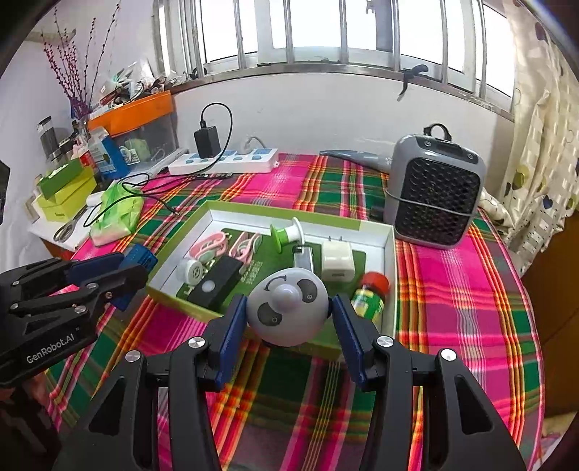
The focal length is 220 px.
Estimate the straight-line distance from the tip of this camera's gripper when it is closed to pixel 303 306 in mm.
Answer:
24

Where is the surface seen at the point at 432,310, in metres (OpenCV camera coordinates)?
(0.145, 0.068, 0.182)

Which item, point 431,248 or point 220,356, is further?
point 431,248

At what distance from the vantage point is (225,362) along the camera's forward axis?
73mm

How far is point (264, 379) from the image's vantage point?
154mm

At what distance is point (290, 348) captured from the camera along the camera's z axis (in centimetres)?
16.9

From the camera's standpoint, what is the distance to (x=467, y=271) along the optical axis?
0.693ft

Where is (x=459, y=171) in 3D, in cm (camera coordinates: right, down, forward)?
(17.5, -7.3, 16.8)

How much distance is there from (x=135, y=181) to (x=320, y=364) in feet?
1.968

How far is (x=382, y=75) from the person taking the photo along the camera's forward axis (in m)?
0.399

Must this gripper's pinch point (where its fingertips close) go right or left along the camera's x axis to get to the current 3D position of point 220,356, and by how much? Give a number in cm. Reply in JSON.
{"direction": "left", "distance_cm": 2.6}

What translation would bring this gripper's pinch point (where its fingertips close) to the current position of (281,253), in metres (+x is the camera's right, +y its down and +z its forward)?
(-0.009, -0.024, 0.121)

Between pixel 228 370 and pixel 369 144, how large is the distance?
609 millimetres

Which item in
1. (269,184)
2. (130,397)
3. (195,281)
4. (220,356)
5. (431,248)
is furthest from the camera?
(269,184)

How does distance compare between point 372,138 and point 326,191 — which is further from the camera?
point 372,138

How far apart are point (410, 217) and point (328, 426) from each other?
22.2 centimetres

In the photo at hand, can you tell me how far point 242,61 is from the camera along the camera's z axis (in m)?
0.451

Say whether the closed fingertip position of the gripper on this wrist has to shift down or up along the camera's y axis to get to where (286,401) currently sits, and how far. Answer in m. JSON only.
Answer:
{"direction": "down", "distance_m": 0.085}

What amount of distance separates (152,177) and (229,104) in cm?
29.7

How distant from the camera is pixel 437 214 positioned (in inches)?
8.07

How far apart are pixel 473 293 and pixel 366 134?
479 mm

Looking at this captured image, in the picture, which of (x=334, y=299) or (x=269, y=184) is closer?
(x=334, y=299)

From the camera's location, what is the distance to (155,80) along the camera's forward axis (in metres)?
0.431

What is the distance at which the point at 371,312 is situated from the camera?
0.525 ft

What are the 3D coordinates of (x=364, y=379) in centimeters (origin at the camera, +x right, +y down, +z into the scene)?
(2.7, 4.8, 6.4)

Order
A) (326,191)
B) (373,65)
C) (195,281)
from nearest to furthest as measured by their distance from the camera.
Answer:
(195,281)
(326,191)
(373,65)

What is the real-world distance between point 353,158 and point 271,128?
276 mm
